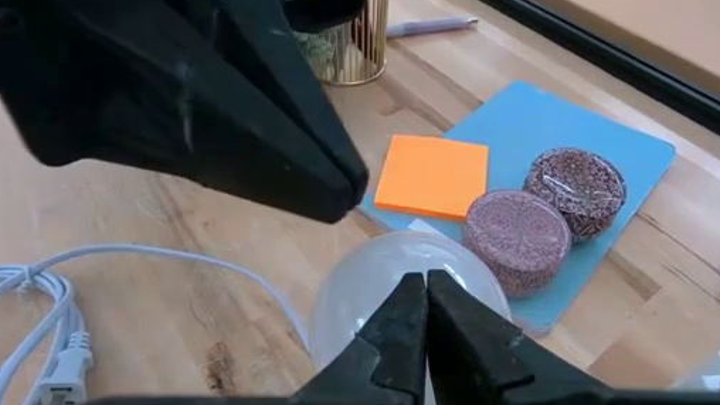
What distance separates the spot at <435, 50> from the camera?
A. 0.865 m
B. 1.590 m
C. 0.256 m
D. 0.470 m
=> D.
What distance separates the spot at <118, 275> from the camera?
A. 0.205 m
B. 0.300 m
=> B.
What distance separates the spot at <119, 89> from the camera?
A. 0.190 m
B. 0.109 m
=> B.
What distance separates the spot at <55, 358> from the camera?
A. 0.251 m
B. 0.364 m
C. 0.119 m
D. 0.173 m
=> A.
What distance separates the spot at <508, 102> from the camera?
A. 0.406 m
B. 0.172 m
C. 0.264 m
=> A.
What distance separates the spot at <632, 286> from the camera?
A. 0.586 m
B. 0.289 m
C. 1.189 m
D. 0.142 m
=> B.
